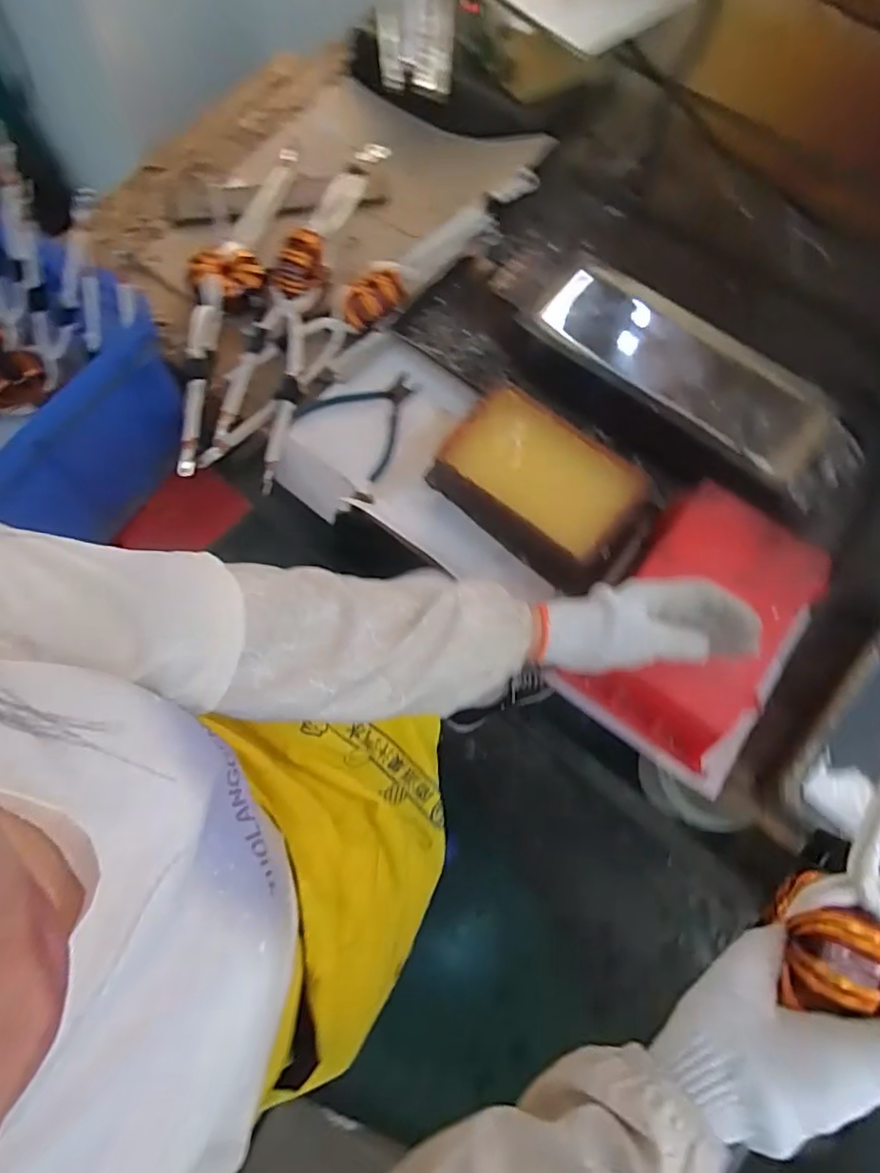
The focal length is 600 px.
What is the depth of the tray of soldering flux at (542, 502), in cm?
65.6
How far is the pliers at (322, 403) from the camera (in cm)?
71.6
